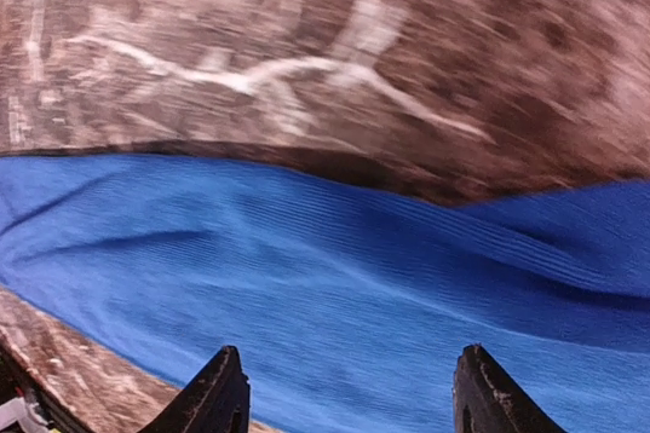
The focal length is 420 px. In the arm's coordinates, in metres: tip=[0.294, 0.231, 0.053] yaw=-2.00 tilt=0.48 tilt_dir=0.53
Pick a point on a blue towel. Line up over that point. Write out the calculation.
Blue towel: at (351, 295)
Spot straight below the gripper: (400, 293)
Offset right in the image ≈ -0.019 m
Offset up in the image ≈ -0.006 m
Image right, in the arm's axes = (cos(yaw), sin(yaw)) = (cos(-2.00), sin(-2.00)) = (-0.416, -0.909)
Image up, in the arm's axes = (-sin(yaw), cos(yaw)) = (0.909, -0.416)
Move = offset right × image right + offset up × image up = -0.019 × (-0.416, -0.909) + (-0.006) × (0.909, -0.416) = (0.002, 0.020) m
Goal = tip + move = (0.294, 0.231) + (0.002, 0.020) = (0.296, 0.251) m
Distance to move = √(0.002² + 0.020²) = 0.02010 m
Lined up to begin with (within 0.02 m)? 0.02010 ≥ 0.02, so no
